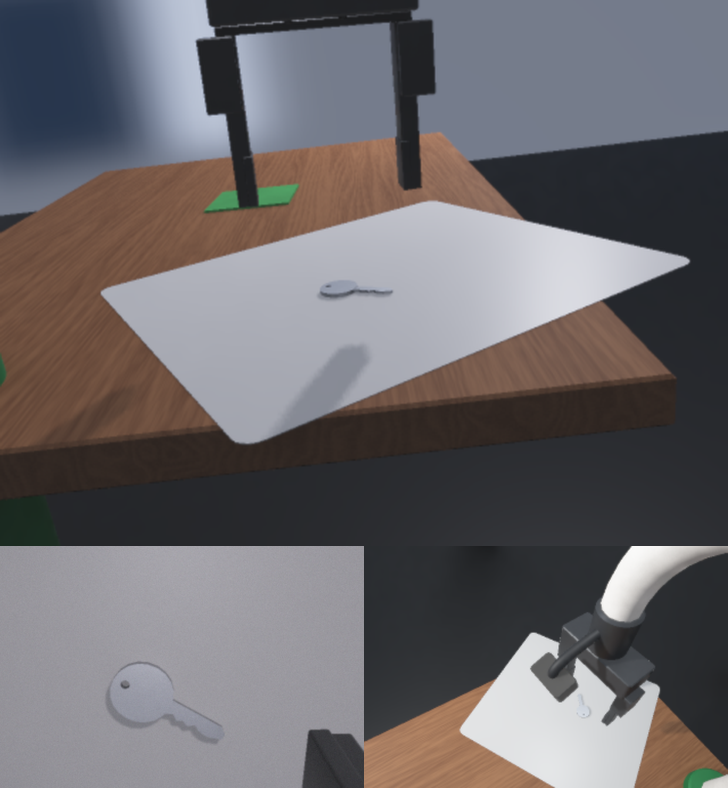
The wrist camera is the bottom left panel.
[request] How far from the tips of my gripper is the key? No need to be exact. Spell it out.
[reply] Seven centimetres
